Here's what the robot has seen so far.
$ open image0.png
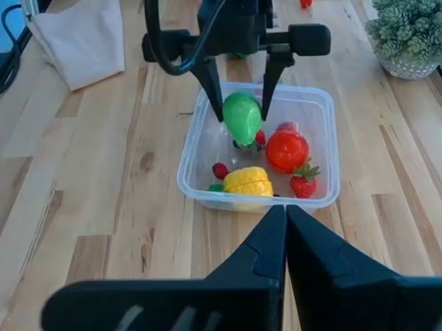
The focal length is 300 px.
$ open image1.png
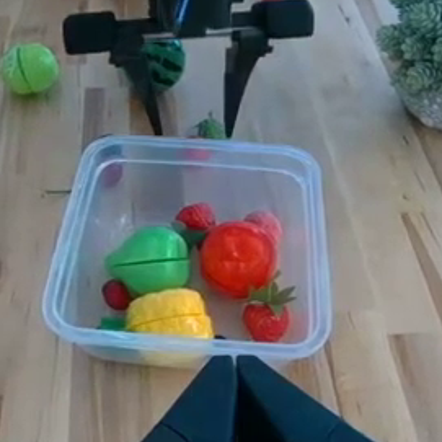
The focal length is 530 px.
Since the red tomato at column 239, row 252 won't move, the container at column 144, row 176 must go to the right in the image to meet it.
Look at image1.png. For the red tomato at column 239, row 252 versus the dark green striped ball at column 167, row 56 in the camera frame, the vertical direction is down.
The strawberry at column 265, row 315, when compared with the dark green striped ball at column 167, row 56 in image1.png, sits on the right.
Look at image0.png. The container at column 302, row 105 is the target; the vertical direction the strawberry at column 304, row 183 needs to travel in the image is up.
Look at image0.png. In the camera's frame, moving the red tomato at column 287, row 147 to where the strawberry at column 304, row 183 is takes 20 millimetres right, 43 millimetres down and 4 millimetres back.
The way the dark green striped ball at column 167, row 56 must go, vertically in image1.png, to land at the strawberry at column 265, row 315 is down.
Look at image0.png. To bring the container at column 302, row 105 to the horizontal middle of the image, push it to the left.
